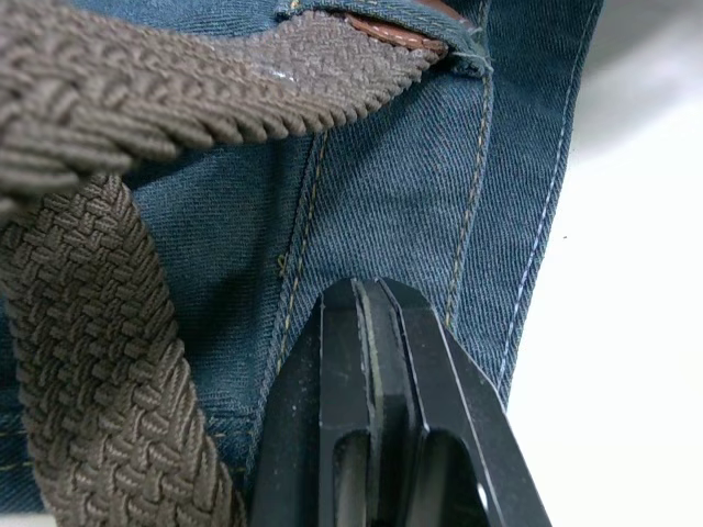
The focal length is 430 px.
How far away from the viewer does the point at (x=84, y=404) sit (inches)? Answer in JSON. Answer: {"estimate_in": 2.6}
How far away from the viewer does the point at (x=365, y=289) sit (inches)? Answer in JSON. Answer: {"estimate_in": 3.2}
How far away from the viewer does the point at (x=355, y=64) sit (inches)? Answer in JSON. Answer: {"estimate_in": 3.6}
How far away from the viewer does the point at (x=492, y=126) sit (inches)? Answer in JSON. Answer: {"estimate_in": 4.3}
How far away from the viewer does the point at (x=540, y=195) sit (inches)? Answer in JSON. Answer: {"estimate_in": 4.3}
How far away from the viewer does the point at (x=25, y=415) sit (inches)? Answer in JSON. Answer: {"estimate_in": 2.7}
